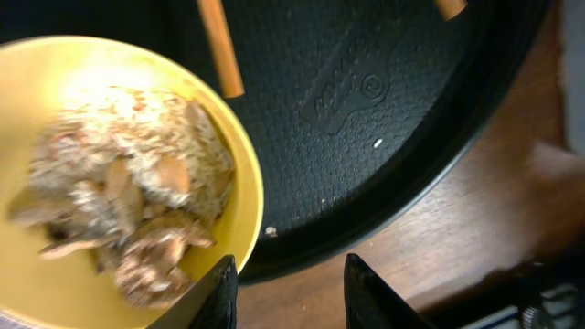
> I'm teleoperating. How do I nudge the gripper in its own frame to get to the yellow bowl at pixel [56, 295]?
Left by 0.104 metres, down by 0.037 metres, forward by 0.020 metres.
